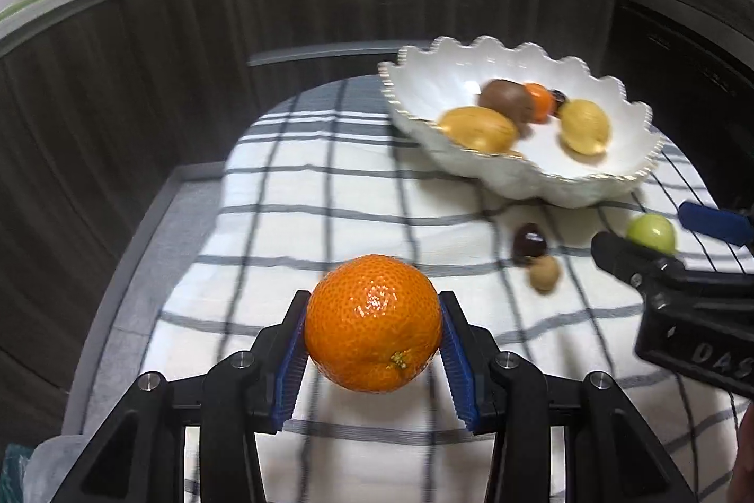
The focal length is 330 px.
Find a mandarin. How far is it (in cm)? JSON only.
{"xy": [373, 320], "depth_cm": 8.4}
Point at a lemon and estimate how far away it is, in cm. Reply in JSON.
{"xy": [585, 124], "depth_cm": 25.2}
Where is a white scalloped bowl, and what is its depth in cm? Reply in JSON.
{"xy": [441, 79], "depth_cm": 35.2}
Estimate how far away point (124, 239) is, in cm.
74.2
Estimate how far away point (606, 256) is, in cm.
11.9
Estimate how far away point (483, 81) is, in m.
0.365
